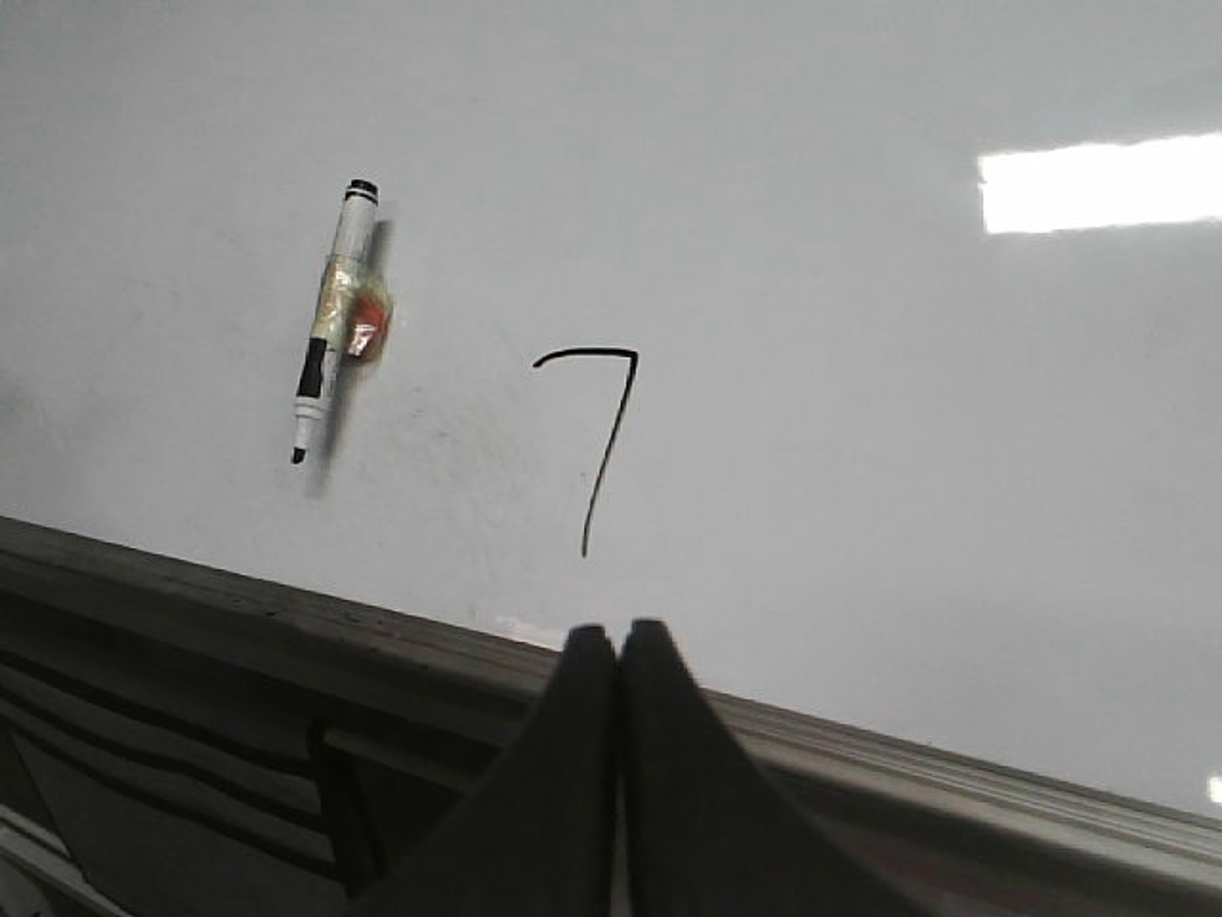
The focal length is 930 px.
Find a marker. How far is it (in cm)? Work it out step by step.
Location: (329, 335)
Edges: (298, 462), (364, 181)
Size in the image = √((364 - 298)² + (462 - 181)²) = 289 px
Physical size ≈ 13.5 cm
Distance = focal length × physical size / size in the image = 930 × 13.5 / 289 = 43.4 cm
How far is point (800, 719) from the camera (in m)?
0.304
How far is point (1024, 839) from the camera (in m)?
0.264
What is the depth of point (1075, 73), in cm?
31.5
